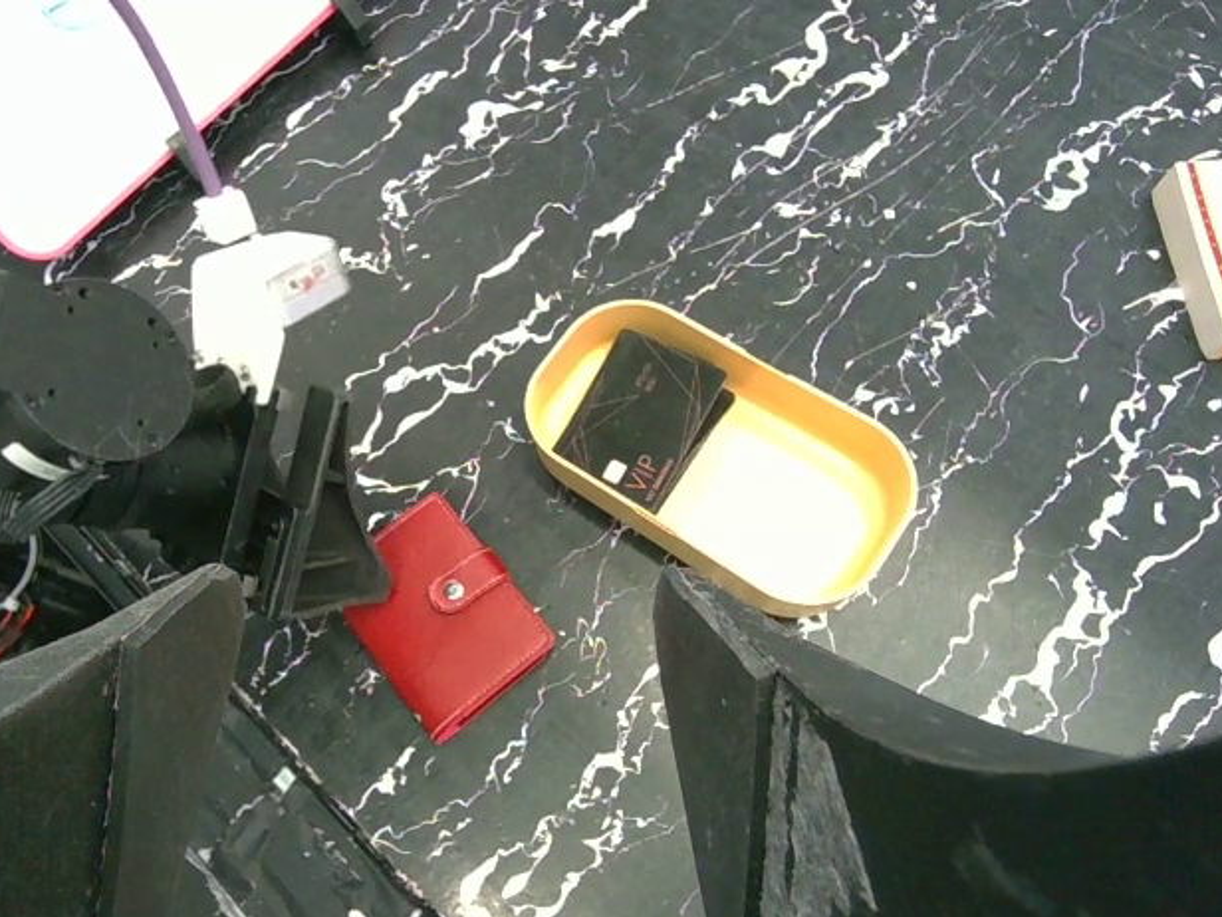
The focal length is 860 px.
Prompt: The red card holder width?
1) 44 mm
2) 147 mm
3) 80 mm
4) 24 mm
Response: 3

Prompt: The black card at pixel (641, 425) width?
1) 62 mm
2) 475 mm
3) 122 mm
4) 241 mm
Response: 1

Prompt: Could you tell me how far apart the black card at pixel (641, 425) and the tan oval tray at pixel (786, 511) really are?
1) 376 mm
2) 179 mm
3) 790 mm
4) 85 mm
Response: 4

